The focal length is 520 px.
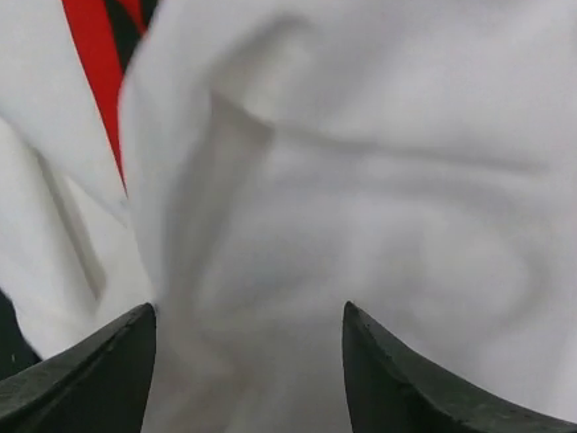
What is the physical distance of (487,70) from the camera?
0.140m

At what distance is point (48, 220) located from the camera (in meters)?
0.167

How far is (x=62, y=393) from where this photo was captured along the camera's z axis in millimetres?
81

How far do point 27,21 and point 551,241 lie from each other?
159mm

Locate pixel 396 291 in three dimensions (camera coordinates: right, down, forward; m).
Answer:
(0.034, 0.024, 0.166)

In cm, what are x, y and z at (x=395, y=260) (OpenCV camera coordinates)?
(3.3, 1.4, 16.2)

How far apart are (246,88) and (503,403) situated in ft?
0.312

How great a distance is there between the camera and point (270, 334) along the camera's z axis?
16.3cm

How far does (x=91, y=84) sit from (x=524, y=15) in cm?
11.2

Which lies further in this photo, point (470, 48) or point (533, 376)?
point (533, 376)

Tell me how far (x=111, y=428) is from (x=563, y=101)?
13.8 cm

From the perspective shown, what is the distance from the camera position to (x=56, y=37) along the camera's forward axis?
135mm

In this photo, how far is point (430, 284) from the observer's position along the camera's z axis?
16.7 cm

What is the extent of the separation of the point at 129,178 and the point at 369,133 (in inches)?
2.63

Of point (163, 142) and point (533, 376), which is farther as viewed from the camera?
point (533, 376)

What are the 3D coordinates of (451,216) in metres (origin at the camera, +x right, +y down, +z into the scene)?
(0.049, 0.000, 0.159)

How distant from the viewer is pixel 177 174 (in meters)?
0.142

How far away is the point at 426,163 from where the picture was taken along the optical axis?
150mm

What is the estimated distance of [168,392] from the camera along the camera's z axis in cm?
15.8

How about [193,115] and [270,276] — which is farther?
[270,276]

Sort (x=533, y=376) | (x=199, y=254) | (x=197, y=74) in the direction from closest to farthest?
(x=197, y=74) < (x=199, y=254) < (x=533, y=376)

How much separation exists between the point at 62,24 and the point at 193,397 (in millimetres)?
114

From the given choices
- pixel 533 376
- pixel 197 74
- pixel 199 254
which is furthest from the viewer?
pixel 533 376
